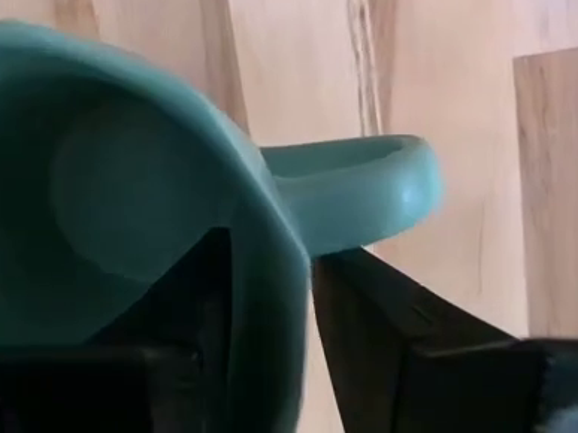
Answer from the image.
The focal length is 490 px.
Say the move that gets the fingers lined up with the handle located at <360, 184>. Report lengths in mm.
right by 11, up by 25
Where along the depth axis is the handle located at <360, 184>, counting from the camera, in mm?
81
